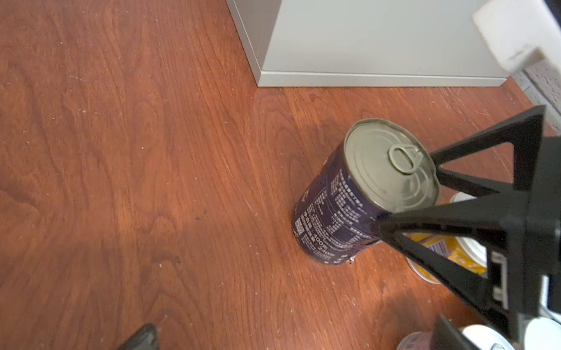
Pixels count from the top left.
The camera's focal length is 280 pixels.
**Let me know the depth of pixel (x=137, y=278).
[A] 0.20m
[B] 0.11m**
[A]

**How far into the scene is pixel (x=75, y=18), counting from the camera?
[A] 0.18m
[B] 0.10m
[C] 0.30m**
[C]

**Roughly how far is pixel (x=197, y=135) from pixel (x=137, y=278) in the actual scene?
[A] 0.06m
[B] 0.13m
[C] 0.27m**
[B]

